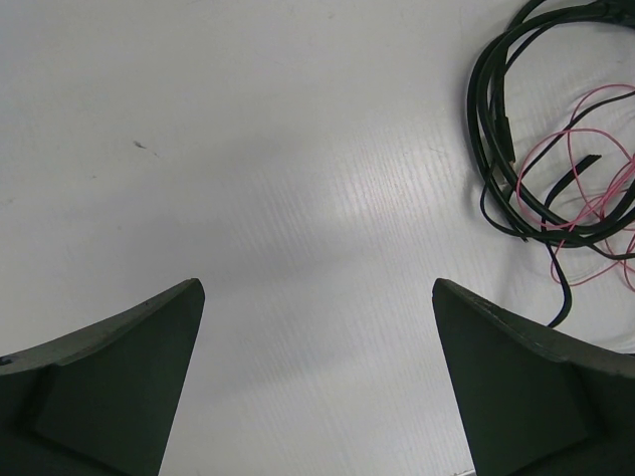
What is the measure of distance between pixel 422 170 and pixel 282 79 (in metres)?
0.099

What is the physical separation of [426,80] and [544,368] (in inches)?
7.85

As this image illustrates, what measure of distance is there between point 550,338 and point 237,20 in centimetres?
22.7

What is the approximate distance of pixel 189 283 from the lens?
5.48 inches

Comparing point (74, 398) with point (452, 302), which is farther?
point (452, 302)

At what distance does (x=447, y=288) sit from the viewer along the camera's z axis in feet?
0.444

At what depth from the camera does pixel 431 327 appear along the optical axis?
0.820 ft

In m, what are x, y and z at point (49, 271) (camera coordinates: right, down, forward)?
(-0.164, 0.021, 0.240)

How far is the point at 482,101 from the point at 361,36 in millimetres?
80

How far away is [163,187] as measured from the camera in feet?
0.777

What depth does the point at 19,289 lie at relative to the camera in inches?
9.47

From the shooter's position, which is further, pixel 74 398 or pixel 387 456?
pixel 387 456

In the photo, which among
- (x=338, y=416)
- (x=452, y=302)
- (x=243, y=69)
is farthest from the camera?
(x=338, y=416)

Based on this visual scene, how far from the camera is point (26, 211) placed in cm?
23.6

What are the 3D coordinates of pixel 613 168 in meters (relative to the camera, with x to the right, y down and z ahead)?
(0.185, -0.044, 0.242)

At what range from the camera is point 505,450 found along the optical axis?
0.091 metres

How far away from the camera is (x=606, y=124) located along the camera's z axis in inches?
9.44

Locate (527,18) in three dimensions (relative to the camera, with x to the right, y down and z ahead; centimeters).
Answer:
(12.5, -13.0, 23.2)

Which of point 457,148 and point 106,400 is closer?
point 106,400

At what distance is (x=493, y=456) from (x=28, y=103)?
0.284 m

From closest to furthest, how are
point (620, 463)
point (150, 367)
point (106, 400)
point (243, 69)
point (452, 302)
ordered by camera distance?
point (620, 463) < point (106, 400) < point (150, 367) < point (452, 302) < point (243, 69)

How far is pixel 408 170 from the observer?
23.9 centimetres

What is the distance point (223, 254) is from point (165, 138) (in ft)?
0.253
